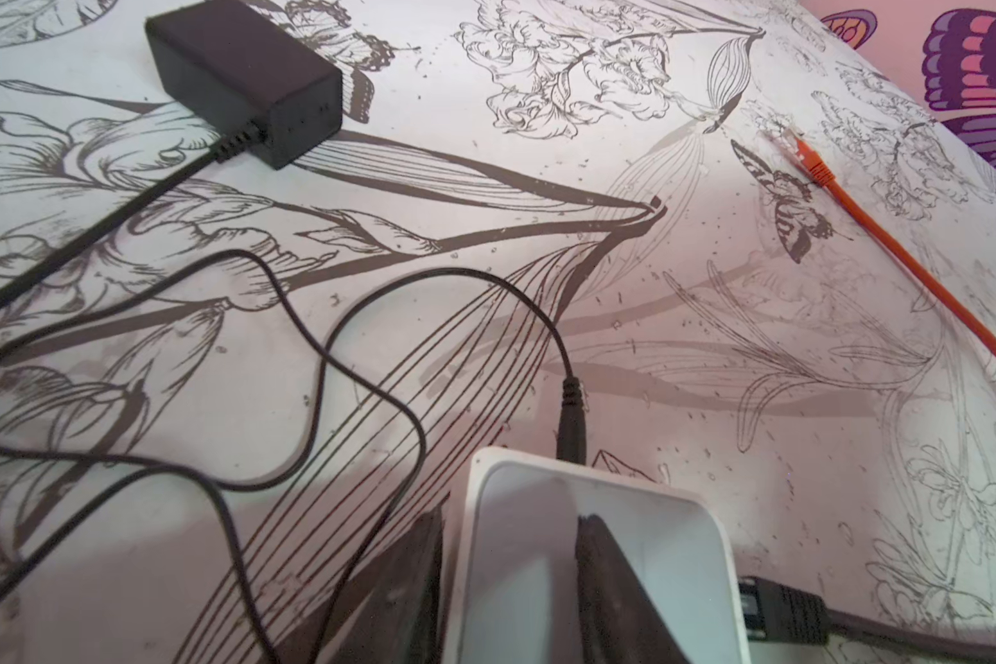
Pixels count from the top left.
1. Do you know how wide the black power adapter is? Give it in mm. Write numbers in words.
thirty-nine millimetres
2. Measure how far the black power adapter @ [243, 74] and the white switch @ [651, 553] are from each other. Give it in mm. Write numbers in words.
one hundred seventy-one millimetres
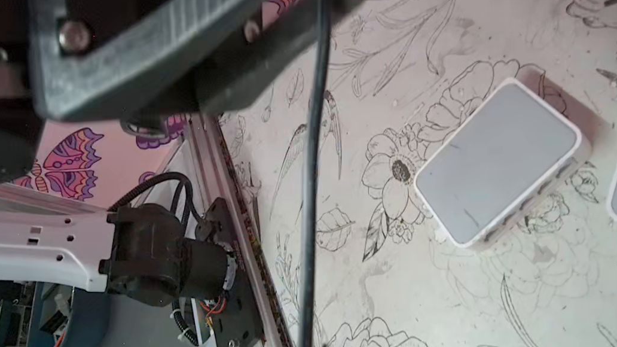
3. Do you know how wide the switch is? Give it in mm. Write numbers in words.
seventy millimetres
